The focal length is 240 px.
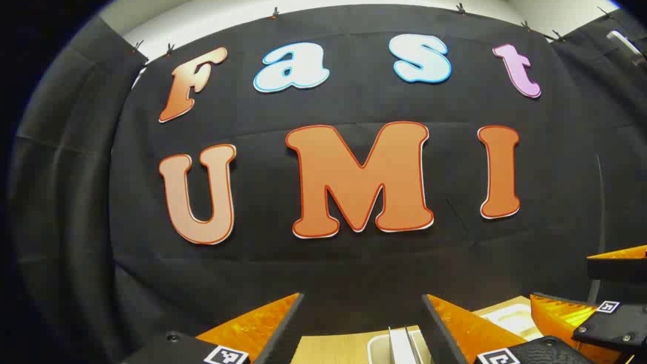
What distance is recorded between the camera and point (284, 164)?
46.3cm

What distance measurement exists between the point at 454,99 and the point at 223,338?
55.0 cm

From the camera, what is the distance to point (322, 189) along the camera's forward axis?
44.7cm

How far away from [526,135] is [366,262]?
50.6cm

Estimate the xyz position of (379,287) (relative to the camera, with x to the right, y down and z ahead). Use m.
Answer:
(0.112, 0.249, 0.436)

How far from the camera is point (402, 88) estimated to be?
43.5 centimetres

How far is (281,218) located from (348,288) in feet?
0.704

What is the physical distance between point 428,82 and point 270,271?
1.871 ft

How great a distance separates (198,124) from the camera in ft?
1.625

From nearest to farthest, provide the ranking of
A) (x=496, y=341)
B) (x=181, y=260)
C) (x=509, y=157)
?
(x=496, y=341)
(x=509, y=157)
(x=181, y=260)

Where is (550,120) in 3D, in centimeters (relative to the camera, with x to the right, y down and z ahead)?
(57.1, -20.8, 38.6)

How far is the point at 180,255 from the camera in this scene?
0.511 metres

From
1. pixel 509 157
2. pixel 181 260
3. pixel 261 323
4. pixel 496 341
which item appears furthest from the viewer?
pixel 181 260

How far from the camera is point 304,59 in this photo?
0.462m

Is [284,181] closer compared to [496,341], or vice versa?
[496,341]

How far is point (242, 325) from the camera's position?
0.092 metres

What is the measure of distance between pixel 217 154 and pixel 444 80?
0.523 meters

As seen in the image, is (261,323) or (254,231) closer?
(261,323)

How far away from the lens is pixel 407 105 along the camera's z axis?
43.3 centimetres

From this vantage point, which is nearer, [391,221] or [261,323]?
[261,323]

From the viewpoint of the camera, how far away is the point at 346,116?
446 mm

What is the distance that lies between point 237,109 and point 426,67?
0.423 meters

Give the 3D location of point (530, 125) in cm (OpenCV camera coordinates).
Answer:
(48.9, -17.8, 39.9)
